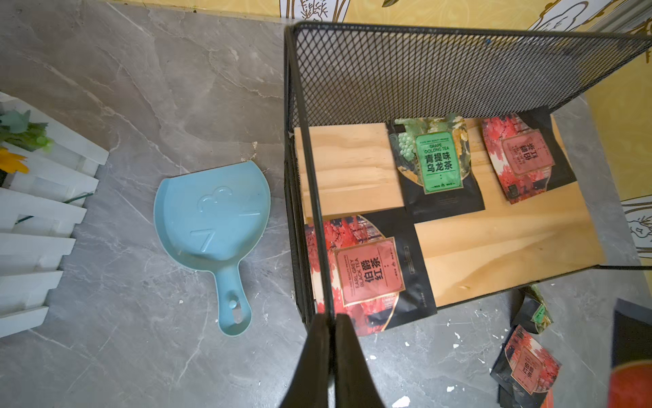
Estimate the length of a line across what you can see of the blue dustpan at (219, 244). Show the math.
Physical size ≈ 20.6 cm
Endpoints: (204, 170), (239, 334)
Size in pixels = √((239 - 204)² + (334 - 170)²) = 168 px
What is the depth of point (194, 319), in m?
0.285
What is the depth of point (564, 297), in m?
0.390
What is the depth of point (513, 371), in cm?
34.1
